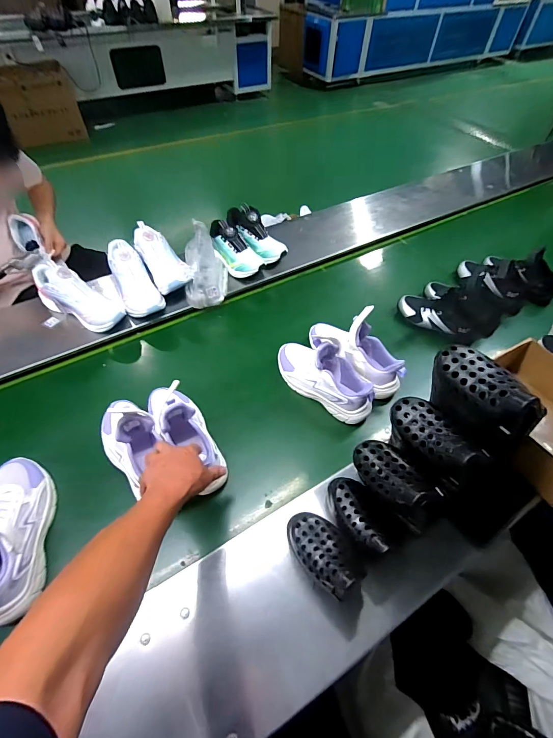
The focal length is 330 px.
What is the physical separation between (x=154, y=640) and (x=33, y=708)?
1.116ft

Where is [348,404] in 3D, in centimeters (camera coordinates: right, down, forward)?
(14.7, 7.3, 68.9)

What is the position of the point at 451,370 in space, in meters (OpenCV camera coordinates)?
(0.265, 0.003, 0.505)

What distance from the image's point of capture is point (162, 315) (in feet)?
2.937

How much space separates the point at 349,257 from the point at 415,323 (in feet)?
1.083

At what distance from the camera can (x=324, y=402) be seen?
2.435ft

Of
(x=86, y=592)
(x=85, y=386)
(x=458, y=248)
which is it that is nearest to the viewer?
(x=86, y=592)

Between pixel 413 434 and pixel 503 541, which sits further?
pixel 503 541

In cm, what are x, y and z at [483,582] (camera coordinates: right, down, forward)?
(53.2, 54.9, 85.8)

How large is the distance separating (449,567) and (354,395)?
0.332 m

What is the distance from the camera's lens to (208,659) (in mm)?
493

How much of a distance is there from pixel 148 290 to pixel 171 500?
0.625 meters

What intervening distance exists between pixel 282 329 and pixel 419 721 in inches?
36.19

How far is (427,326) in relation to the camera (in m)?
0.878

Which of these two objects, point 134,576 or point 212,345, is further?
point 212,345

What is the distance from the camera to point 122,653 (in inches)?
18.52

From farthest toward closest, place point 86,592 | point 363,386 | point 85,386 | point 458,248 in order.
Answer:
point 458,248 → point 85,386 → point 363,386 → point 86,592

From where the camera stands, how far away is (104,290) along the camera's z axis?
98.0cm

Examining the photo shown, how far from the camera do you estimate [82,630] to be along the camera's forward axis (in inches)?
10.11

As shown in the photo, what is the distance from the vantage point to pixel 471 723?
2.392 ft

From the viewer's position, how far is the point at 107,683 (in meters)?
0.446

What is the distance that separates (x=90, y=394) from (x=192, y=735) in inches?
25.19
